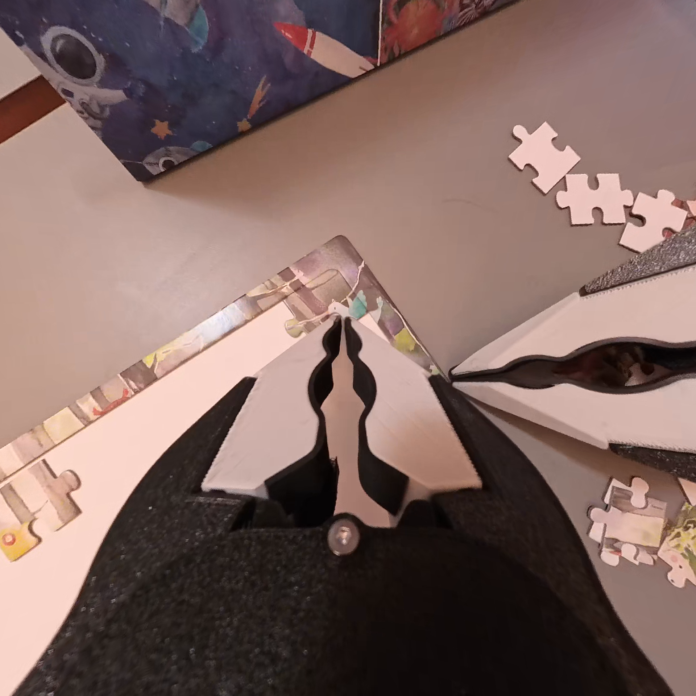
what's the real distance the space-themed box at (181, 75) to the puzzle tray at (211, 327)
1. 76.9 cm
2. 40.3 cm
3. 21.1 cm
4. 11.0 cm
4
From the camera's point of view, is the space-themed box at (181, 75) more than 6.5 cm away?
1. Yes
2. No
1
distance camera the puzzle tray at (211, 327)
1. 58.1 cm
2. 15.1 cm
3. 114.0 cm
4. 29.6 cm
2
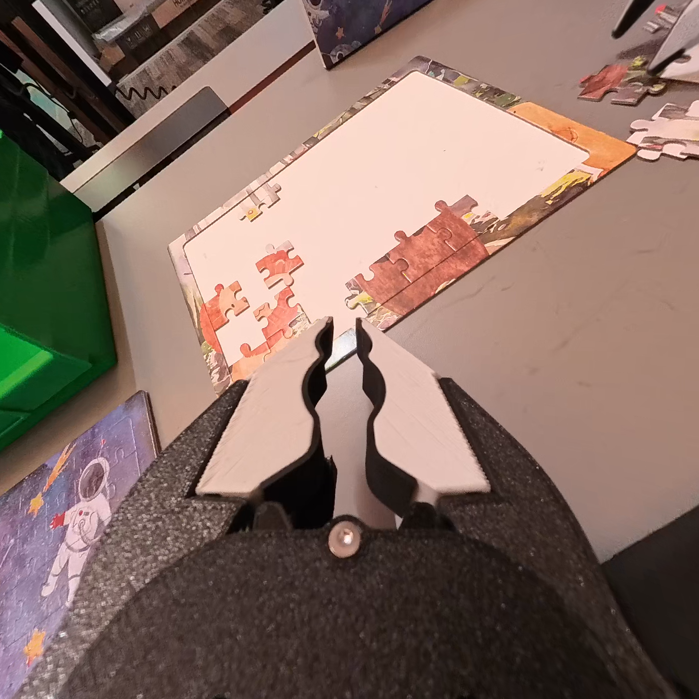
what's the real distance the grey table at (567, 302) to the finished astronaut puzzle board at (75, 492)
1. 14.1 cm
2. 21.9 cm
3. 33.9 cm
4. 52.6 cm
3
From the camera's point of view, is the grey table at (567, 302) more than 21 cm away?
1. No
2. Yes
1
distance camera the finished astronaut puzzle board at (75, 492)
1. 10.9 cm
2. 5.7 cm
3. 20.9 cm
3
